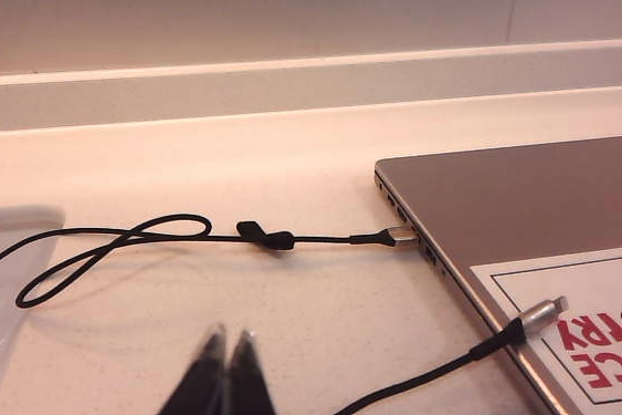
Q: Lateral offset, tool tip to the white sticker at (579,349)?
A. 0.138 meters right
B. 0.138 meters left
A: A
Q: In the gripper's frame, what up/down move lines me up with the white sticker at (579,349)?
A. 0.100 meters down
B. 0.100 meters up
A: A
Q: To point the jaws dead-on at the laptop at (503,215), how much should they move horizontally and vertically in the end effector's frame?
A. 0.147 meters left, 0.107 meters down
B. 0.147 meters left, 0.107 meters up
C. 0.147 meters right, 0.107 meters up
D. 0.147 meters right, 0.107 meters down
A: D
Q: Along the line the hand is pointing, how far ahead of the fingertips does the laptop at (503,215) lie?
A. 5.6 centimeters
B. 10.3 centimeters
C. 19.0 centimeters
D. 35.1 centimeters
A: C
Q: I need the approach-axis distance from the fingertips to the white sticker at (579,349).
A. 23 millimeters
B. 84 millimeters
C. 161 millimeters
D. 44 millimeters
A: B
